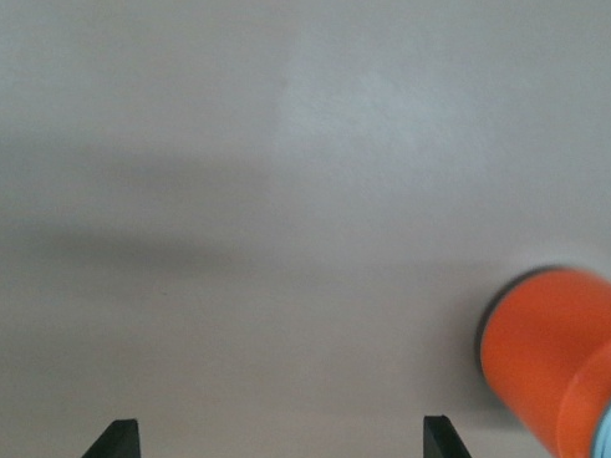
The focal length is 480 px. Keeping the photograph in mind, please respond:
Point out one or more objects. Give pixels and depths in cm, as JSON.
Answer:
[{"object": "can", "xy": [591, 377], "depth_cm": 37.7}]

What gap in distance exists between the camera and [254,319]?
54.0 cm

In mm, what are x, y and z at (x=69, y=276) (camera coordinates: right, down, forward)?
(-254, 52, 517)

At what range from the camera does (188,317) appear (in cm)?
53.5

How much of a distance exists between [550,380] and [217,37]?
0.446m

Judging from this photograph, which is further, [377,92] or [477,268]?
[477,268]

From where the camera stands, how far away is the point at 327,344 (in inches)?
21.71

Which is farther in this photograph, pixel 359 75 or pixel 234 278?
pixel 234 278

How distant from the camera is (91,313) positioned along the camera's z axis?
0.527m

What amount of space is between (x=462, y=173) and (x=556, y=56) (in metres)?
0.153

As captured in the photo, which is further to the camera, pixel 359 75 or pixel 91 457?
pixel 359 75

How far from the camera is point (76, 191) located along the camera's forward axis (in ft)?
1.639

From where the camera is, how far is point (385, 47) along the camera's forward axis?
0.490m

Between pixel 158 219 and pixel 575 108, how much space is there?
460 millimetres

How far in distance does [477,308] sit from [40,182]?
494mm

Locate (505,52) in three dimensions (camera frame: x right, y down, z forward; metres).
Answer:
(0.207, -0.181, 0.497)

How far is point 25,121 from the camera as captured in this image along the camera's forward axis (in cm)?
48.3

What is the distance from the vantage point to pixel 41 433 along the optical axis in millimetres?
553
